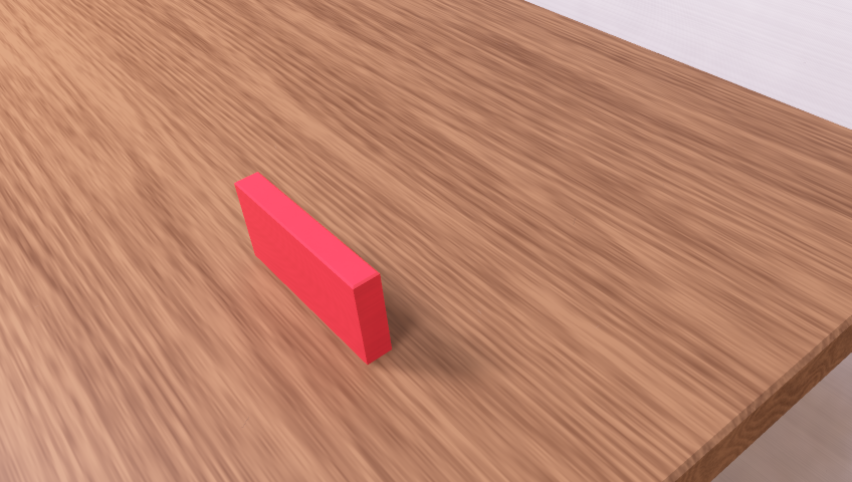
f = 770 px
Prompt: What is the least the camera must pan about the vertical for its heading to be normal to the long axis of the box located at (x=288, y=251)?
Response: around 51°

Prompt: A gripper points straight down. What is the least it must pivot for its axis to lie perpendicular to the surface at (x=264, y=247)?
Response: around 90°

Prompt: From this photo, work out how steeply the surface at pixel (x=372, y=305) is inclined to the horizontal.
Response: around 90°

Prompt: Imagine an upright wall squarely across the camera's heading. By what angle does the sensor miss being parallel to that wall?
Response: around 40°

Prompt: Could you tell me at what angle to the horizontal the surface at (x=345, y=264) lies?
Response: around 0°

